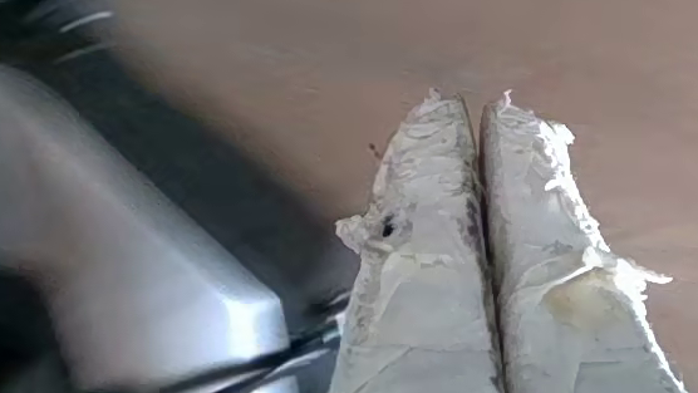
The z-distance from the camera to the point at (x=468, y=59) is 54.1 centimeters.
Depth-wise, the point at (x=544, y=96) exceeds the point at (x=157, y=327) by 15.5 centimeters.
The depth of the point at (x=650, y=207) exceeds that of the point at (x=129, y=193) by 20.5 centimeters.
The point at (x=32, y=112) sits 34.7 centimeters from the camera.
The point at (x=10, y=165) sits 35.8 centimeters from the camera.
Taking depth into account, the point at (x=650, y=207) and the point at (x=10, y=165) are 41.6 centimeters apart.
